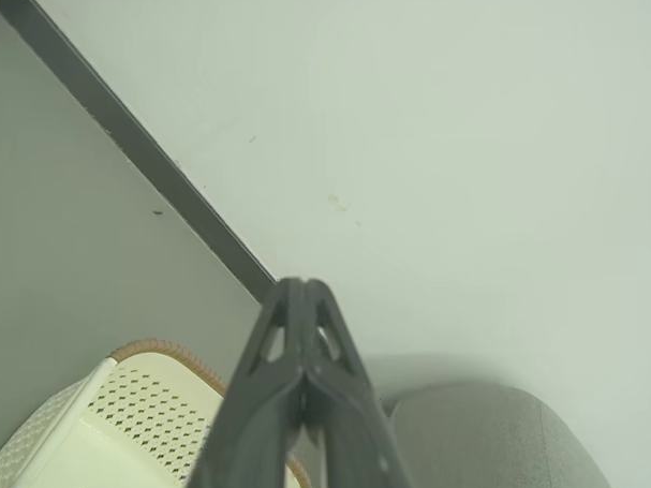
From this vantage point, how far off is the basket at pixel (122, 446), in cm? 50.8
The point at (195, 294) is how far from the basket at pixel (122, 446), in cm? 23.4
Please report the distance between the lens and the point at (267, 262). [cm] 74.7
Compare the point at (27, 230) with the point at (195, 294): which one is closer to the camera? point at (27, 230)
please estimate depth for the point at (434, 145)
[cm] 60.0
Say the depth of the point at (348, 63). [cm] 57.0
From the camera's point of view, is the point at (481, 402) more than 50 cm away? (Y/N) Y
